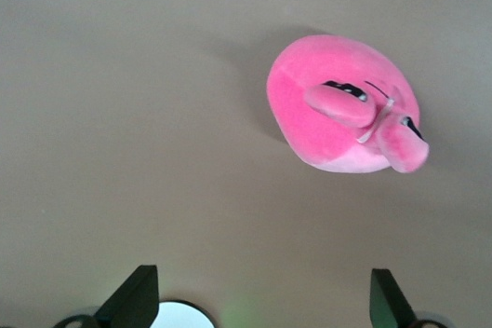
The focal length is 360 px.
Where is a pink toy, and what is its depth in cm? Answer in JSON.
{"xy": [345, 108], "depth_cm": 29.3}
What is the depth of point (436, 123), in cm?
46.3
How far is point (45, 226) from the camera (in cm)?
57.8
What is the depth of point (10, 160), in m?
0.54
